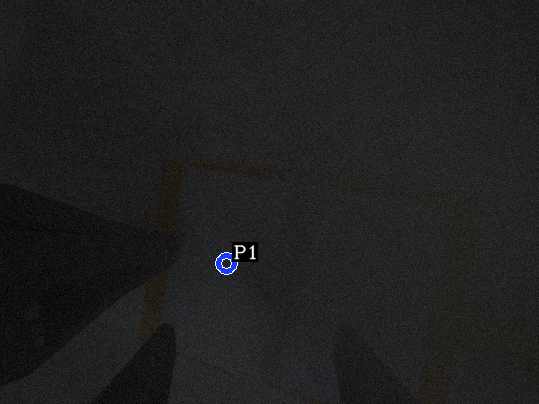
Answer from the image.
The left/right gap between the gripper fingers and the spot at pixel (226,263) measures 1 cm to the left.
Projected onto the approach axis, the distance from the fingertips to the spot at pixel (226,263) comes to 5 cm.
